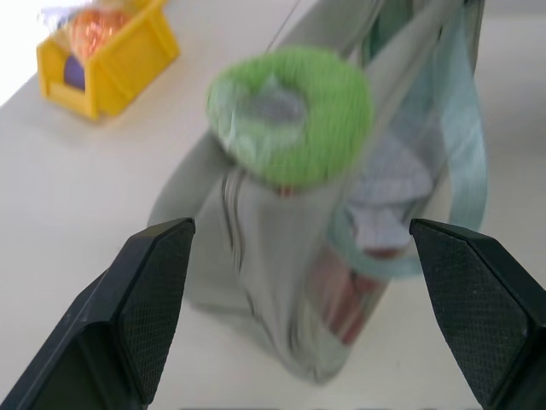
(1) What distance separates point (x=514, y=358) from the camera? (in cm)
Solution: 6.1 centimeters.
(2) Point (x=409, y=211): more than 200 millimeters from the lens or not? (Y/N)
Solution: Y.
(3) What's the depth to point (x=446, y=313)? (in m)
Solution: 0.085 meters.
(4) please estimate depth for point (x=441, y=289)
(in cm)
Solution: 8.7 centimeters.
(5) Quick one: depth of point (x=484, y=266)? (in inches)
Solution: 2.8 inches.
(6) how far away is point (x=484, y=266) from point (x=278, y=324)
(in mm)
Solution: 89 millimeters.
